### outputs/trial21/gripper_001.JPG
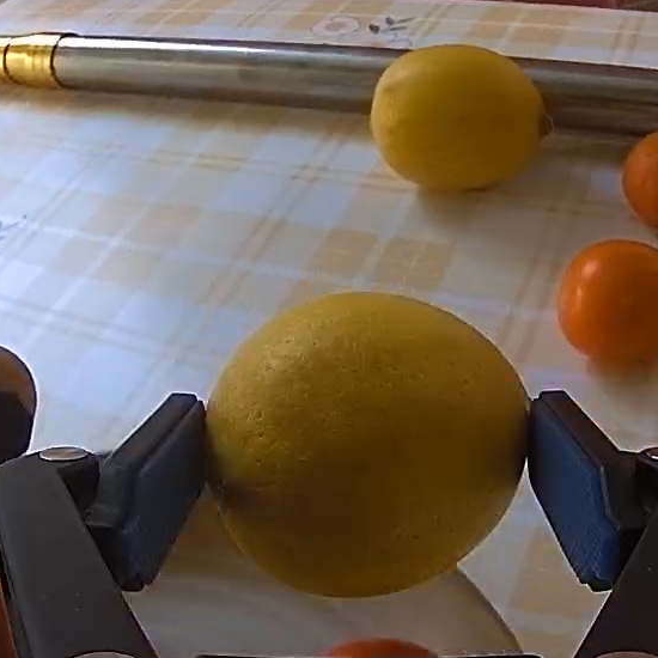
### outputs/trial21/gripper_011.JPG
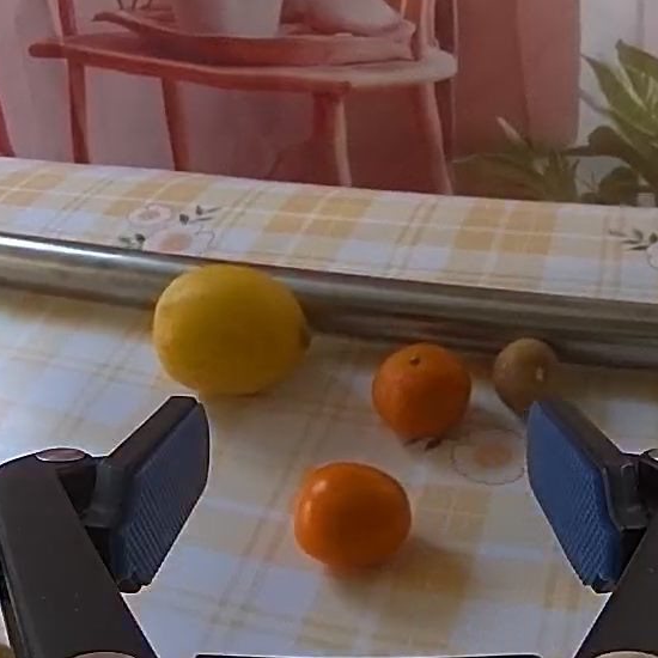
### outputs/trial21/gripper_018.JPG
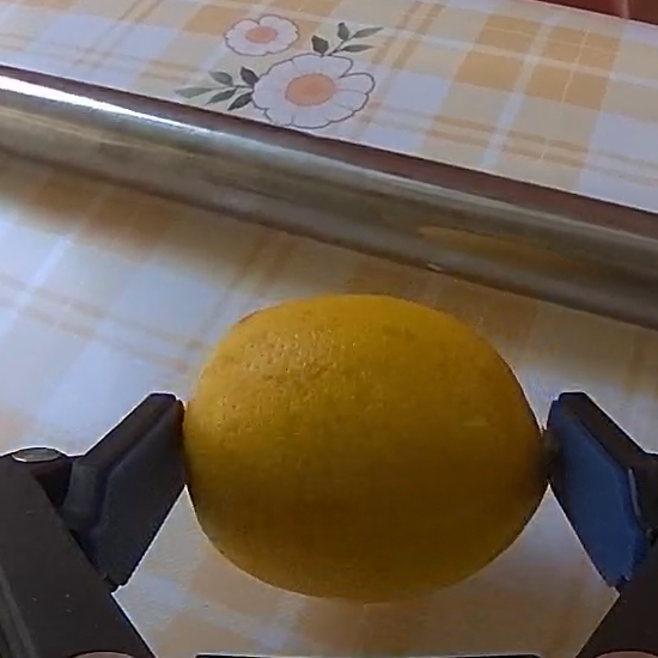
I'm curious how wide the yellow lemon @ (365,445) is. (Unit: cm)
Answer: 5.2 cm
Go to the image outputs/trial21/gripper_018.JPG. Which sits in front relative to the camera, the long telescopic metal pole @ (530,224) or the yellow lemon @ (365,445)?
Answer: the yellow lemon
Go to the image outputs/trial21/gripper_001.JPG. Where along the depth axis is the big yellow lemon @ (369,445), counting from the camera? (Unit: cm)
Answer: 12.1 cm
